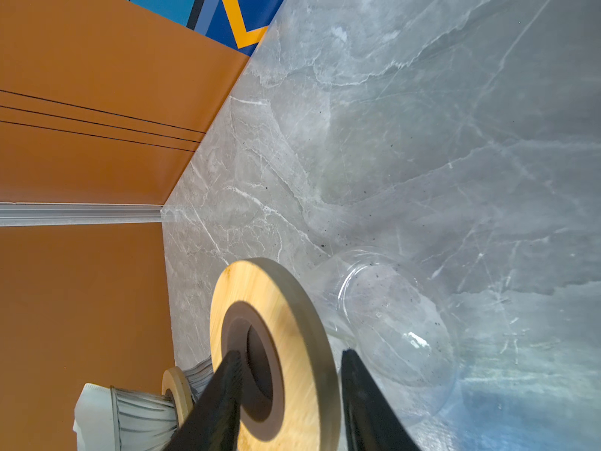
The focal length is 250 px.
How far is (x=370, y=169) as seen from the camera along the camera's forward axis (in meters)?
0.212

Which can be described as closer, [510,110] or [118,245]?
[510,110]

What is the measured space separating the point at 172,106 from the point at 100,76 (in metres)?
0.109

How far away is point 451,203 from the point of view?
0.168 meters

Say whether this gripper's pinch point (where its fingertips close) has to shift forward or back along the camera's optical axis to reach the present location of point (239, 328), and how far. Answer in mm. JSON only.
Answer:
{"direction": "forward", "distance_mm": 39}

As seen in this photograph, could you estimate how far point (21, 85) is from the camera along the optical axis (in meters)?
0.346

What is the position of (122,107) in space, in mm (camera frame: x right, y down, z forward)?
(-306, -190, 423)

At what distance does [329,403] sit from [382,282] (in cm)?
12.9

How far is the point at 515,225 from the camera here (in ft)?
0.472

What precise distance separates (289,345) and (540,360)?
13.9 cm

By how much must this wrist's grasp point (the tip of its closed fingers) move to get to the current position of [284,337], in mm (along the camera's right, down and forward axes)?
(-4, -5, 8)

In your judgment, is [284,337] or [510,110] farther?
[510,110]

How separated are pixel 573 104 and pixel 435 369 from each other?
164 mm

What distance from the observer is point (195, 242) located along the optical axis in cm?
54.0

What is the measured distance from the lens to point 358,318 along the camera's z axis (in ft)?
0.743

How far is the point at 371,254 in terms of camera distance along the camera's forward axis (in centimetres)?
21.5

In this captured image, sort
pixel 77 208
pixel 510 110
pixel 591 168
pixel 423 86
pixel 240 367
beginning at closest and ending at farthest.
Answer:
pixel 240 367
pixel 591 168
pixel 510 110
pixel 423 86
pixel 77 208

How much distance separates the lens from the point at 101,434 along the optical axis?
23.1cm

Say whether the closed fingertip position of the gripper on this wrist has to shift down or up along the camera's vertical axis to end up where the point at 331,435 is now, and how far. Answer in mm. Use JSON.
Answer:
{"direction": "down", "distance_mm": 23}

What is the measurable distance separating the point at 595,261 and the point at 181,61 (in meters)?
0.474

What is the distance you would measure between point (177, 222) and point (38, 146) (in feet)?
0.938

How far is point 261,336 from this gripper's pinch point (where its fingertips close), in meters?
0.026

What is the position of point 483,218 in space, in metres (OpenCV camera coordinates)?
(0.110, -0.004, 0.155)

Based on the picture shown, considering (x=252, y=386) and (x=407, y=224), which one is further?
(x=407, y=224)

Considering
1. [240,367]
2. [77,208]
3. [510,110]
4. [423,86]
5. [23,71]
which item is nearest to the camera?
[240,367]

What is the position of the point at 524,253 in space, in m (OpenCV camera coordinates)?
(0.123, 0.014, 0.141)

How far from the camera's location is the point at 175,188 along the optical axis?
64.8 centimetres
